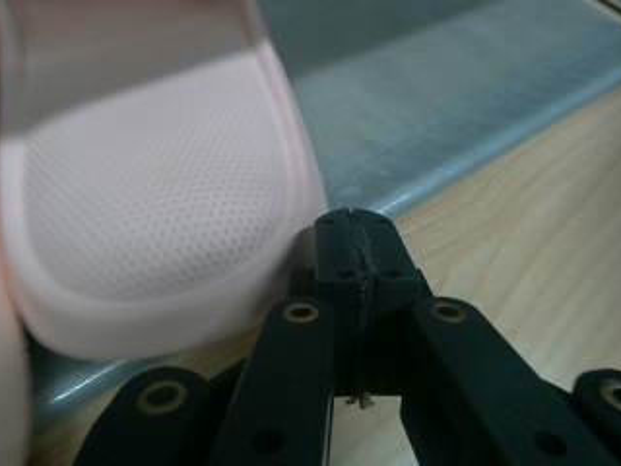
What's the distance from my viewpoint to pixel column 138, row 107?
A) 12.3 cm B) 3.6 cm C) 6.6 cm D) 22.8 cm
A
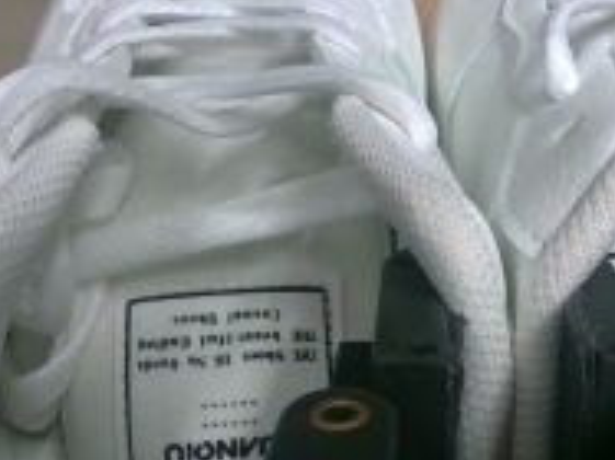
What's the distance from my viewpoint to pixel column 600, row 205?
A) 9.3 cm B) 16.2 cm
A
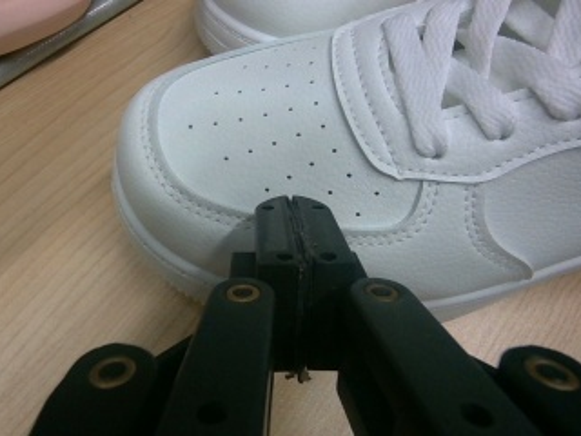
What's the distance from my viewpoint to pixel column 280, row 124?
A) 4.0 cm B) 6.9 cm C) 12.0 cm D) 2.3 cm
C
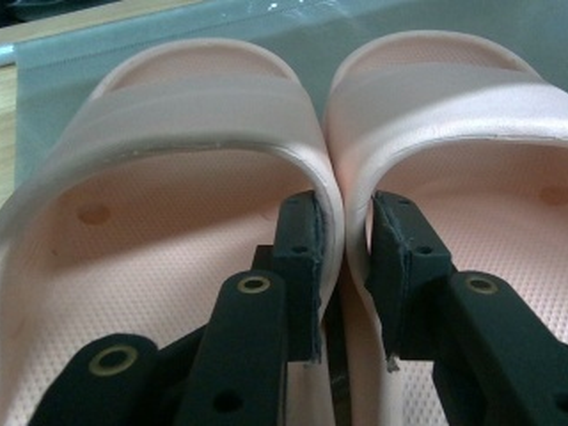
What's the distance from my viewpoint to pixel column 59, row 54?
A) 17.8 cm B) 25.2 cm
B
